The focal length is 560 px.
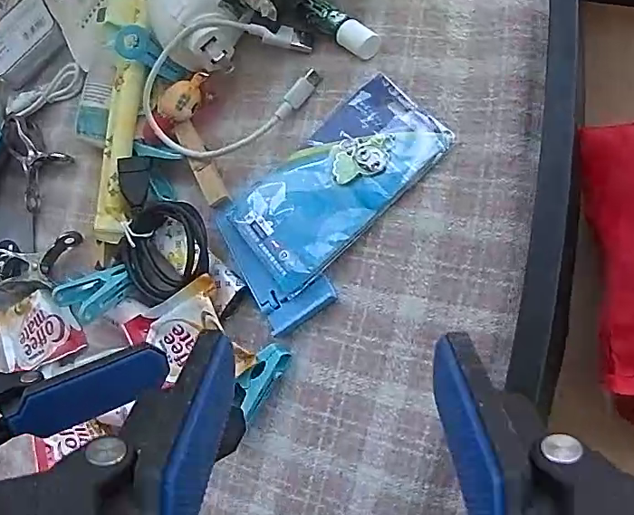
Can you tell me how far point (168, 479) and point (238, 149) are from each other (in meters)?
0.24

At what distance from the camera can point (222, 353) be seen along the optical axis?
112 mm

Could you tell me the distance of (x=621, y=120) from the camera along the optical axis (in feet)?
0.71

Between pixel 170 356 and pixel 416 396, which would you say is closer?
pixel 416 396

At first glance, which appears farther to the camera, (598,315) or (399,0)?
(399,0)

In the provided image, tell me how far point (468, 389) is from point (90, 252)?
0.957 feet

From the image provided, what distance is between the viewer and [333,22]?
0.900 ft

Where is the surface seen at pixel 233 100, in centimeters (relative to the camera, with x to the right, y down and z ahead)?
(-4.9, -8.9, 31.0)

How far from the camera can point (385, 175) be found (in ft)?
0.84

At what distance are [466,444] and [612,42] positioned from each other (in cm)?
22.1

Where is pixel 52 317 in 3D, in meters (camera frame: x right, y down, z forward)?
(-0.168, 0.041, 0.327)

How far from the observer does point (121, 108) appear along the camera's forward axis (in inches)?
11.96

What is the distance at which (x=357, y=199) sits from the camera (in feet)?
0.85

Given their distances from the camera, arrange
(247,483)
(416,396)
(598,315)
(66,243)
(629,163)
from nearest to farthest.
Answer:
(629,163), (598,315), (416,396), (247,483), (66,243)

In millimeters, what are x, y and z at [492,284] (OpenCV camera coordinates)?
(75, 13, 232)

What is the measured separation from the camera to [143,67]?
1.008 feet

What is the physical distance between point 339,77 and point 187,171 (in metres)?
0.10

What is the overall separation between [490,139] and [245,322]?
149mm

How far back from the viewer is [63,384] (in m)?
0.15

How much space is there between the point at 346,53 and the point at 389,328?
0.15 m

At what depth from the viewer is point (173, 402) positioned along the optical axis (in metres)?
0.09

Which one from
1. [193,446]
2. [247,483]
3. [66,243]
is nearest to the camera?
[193,446]

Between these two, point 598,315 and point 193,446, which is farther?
point 598,315
